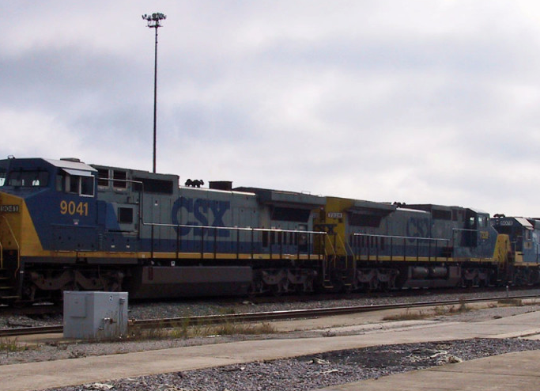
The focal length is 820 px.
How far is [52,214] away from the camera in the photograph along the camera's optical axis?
21.0 m

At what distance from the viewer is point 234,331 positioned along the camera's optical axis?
1719cm

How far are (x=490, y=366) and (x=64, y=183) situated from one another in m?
13.5

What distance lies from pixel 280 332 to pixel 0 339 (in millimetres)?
5834

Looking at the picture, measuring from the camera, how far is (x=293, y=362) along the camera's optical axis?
38.7ft

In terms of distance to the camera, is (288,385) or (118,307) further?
(118,307)

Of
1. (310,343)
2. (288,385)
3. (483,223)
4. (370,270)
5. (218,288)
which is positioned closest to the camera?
(288,385)

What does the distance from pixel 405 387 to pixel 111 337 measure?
769cm

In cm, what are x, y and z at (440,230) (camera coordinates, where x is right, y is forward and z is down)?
(813, 3893, 168)

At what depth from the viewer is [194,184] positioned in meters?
26.8

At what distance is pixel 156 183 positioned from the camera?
80.7 ft

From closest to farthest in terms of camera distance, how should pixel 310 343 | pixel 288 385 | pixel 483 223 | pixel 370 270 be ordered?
pixel 288 385 < pixel 310 343 < pixel 370 270 < pixel 483 223

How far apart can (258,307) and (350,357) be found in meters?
12.7

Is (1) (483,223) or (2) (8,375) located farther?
(1) (483,223)

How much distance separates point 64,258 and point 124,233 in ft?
7.95

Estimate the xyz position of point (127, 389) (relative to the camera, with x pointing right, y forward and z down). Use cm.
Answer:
(-160, 914, 217)

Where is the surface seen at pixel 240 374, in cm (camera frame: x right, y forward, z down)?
(-38, 1054, 231)

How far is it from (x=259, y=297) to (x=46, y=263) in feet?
29.9

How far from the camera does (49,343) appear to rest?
584 inches

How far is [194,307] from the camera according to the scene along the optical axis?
2355 cm

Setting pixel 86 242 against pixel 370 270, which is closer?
pixel 86 242

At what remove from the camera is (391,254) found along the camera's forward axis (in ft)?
114

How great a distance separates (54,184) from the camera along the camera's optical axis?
833 inches
